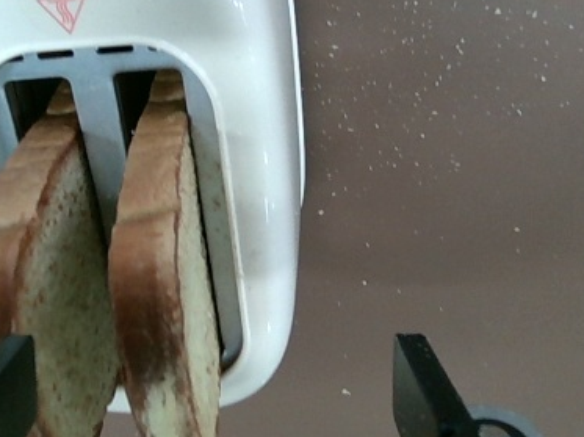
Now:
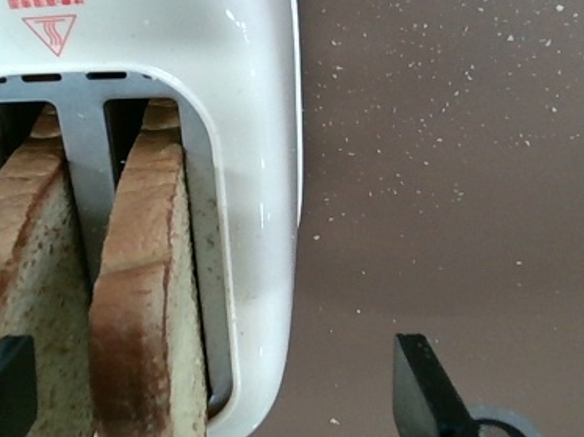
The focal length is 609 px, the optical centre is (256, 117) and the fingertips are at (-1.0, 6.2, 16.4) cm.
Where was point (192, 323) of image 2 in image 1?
[202, 278]
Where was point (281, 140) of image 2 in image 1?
[279, 107]
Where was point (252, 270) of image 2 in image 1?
[257, 229]
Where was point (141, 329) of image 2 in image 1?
[156, 266]
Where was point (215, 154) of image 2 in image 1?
[217, 118]
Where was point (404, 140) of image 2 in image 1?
[401, 114]
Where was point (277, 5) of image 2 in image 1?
out of view
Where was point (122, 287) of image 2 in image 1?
[137, 231]
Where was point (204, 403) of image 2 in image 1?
[217, 355]
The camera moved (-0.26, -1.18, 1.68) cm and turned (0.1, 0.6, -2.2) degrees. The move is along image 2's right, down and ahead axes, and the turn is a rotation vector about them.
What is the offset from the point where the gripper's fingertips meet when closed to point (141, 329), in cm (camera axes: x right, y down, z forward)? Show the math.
In image 1: (156, 266)
Lens distortion: small
Without the rotation = (156, 266) rotated by (-0.1, -0.6, 2.2) degrees = (144, 263)
Disparity in y = 263 - 329 = -66 px
Pixels from centre = 263 - 117 = 146 px
Depth = (focal length · move down - pixels from centre · move ahead) / disparity = (609 · (-1.18) - 146 · 1.68) / (-66) = (-718.62 - 245.28) / (-66) = -963.9 / (-66) = 14.6 cm
Right of the camera = (x - centre x) · depth / focal length = (141 - 256) · 14.6 / 609 = -2.8 cm
Down from the camera = (y - centre y) · depth / focal length = (329 - 117) · 14.6 / 609 = 5.1 cm
From the fingertips = (right, down, depth) - fingertips = (-2.8, 5.1, 14.6) - (-1.0, 6.2, 16.4) = (-1.8, -1.1, -1.8) cm
Between the fingers? maybe
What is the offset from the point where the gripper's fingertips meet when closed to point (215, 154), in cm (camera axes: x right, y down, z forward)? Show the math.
In image 1: (217, 118)
Lens distortion: small
Without the rotation = (217, 118) rotated by (-0.1, -0.6, 2.2) degrees = (211, 117)
Disparity in y = 117 - 154 = -37 px
Pixels from centre = 117 - 117 = 0 px
Depth = (focal length · move down - pixels from centre · move ahead) / disparity = (609 · (-1.18) - 0 · 1.68) / (-37) = (-718.62 - 0) / (-37) = -718.62 / (-37) = 19.4 cm
Right of the camera = (x - centre x) · depth / focal length = (215 - 256) · 19.4 / 609 = -1.3 cm
Down from the camera = (y - centre y) · depth / focal length = (154 - 117) · 19.4 / 609 = 1.2 cm
From the fingertips = (right, down, depth) - fingertips = (-1.3, 1.2, 19.4) - (-1.0, 6.2, 16.4) = (-0.3, -5.0, 3.0) cm
Between the fingers? no
